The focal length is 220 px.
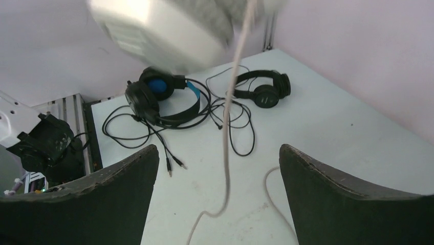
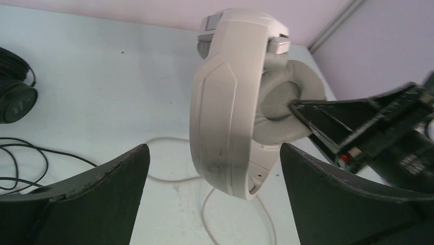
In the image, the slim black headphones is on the left.
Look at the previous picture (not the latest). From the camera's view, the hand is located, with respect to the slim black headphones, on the right.
